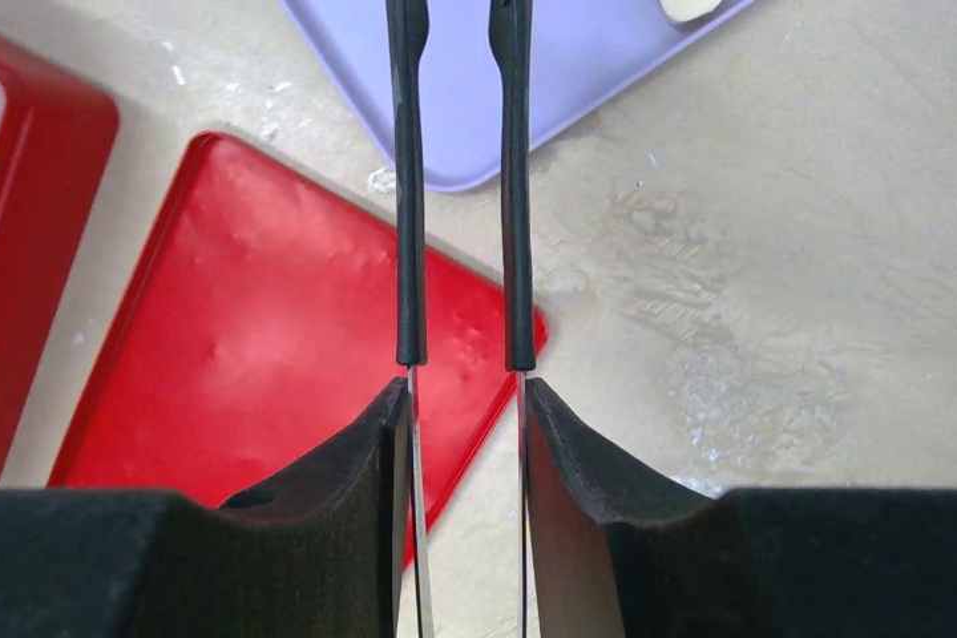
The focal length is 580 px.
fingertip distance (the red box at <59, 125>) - 9.0 in
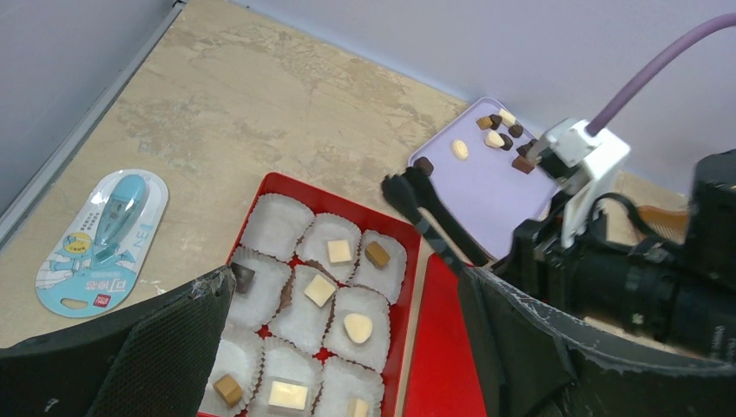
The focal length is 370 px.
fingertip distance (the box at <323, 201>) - 12.5 in
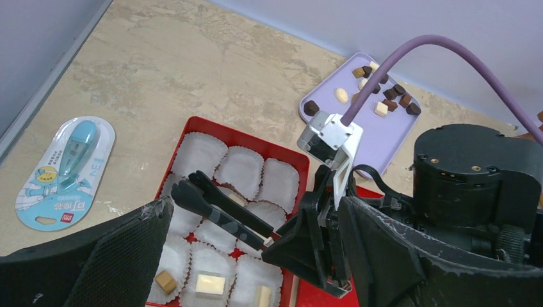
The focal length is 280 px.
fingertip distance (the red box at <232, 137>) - 12.0 in
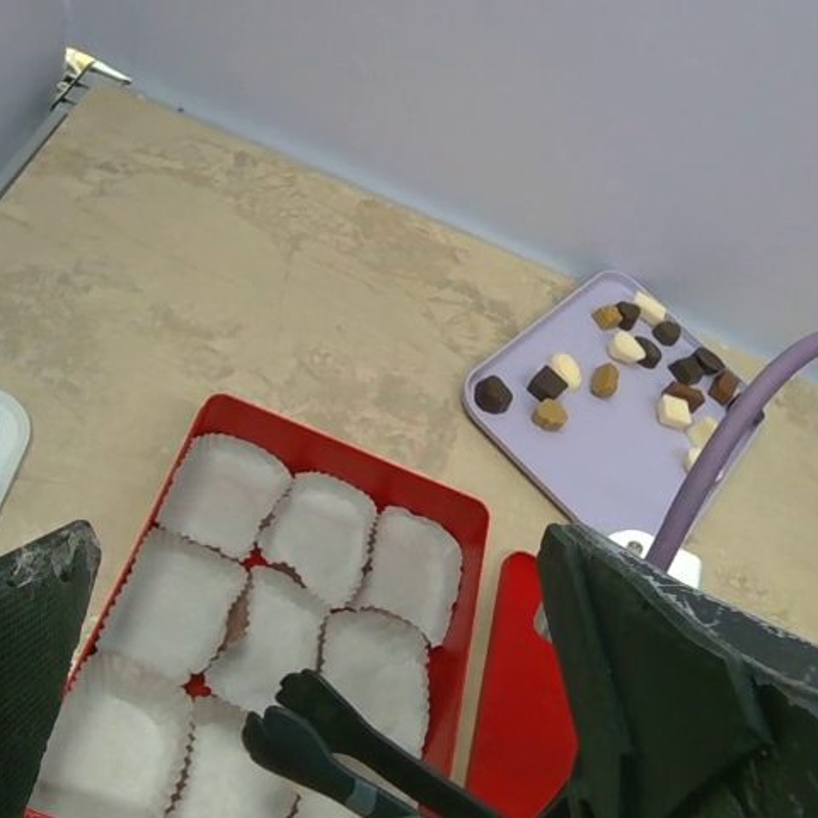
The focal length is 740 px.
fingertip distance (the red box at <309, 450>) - 13.3 in
